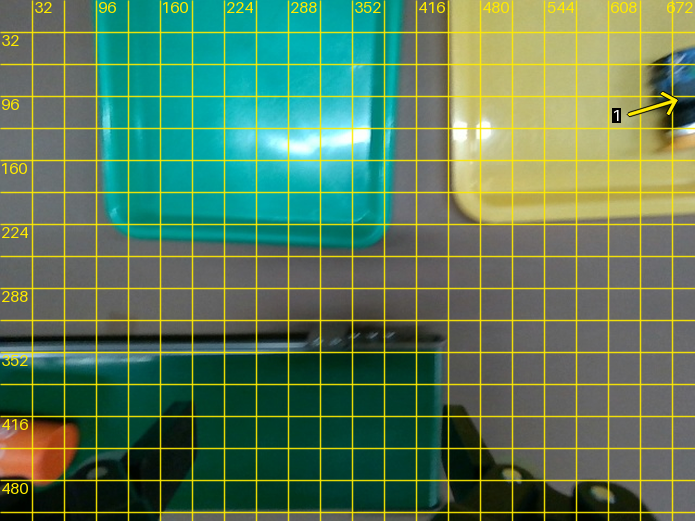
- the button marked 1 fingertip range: 381 mm
